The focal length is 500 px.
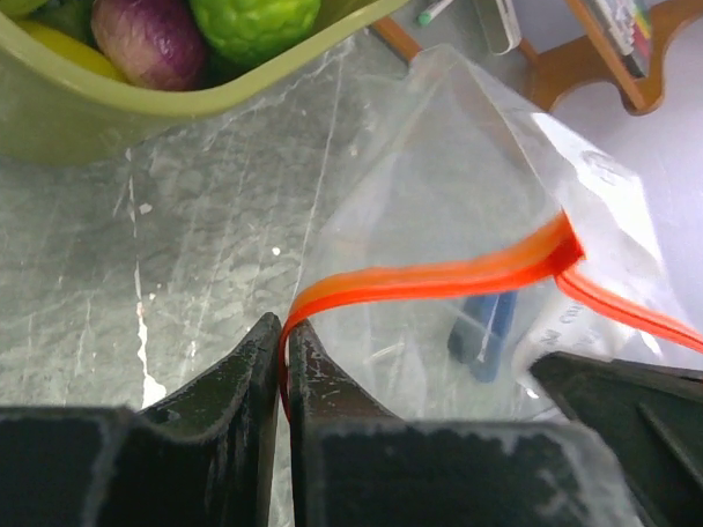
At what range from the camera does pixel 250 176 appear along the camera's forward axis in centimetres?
39.5

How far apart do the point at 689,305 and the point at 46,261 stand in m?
0.732

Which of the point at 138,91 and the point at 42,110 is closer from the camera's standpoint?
the point at 138,91

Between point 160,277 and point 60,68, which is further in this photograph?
point 160,277

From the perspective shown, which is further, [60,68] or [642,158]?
[642,158]

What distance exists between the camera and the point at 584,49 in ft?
2.282

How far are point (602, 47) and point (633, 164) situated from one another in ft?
0.772

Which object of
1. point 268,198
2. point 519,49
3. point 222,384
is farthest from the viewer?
point 519,49

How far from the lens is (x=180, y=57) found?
261 mm

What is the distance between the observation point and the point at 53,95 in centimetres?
15.2

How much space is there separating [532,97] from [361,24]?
56.4 cm

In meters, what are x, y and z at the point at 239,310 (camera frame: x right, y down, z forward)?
(-0.086, 0.036, 0.375)

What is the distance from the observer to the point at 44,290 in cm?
28.0

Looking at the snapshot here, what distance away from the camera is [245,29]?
0.251 m

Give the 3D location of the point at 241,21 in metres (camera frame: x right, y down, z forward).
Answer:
(-0.056, -0.123, 0.248)

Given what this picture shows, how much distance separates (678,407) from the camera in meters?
0.179

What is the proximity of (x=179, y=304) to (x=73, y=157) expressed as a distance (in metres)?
0.121

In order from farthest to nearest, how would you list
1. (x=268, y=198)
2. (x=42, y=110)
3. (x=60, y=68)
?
(x=268, y=198) > (x=42, y=110) > (x=60, y=68)

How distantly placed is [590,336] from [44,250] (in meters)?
0.289

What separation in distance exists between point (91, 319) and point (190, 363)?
0.244ft

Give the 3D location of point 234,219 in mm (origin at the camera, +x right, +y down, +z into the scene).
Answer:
(-91, -34, 379)

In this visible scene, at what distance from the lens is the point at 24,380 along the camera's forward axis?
26.7 centimetres

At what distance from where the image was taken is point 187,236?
0.350 m
